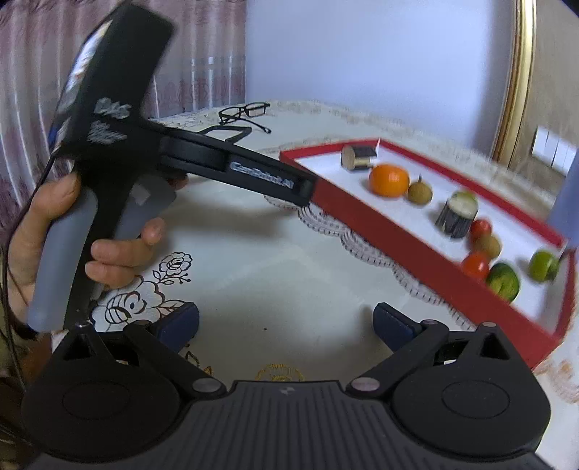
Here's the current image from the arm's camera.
Input: Less than 2 meters between the lens and point column 323, row 81? Answer yes or no.
Output: Yes.
Input: Less than 0.32 meters between the lens and point column 260, row 320? Answer yes or no.
Output: Yes.
Input: Less than 0.5 meters between the lens and point column 183, row 66? Answer yes or no.
Output: No.
